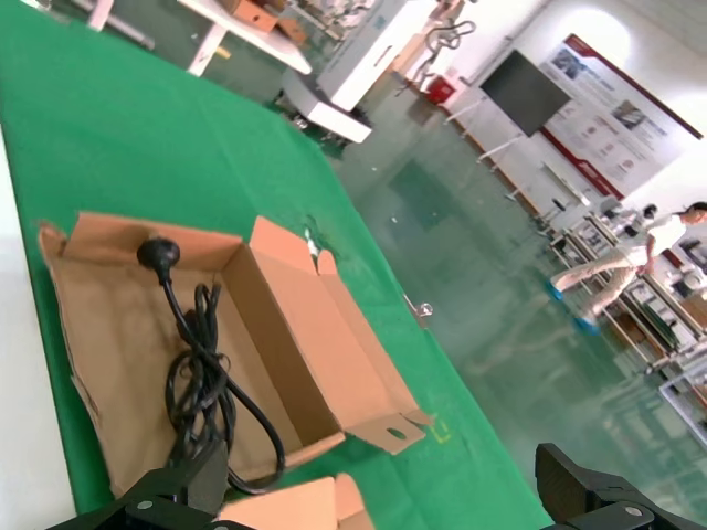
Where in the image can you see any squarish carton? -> (316, 332)
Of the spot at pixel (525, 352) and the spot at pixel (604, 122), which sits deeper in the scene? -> spot at pixel (604, 122)
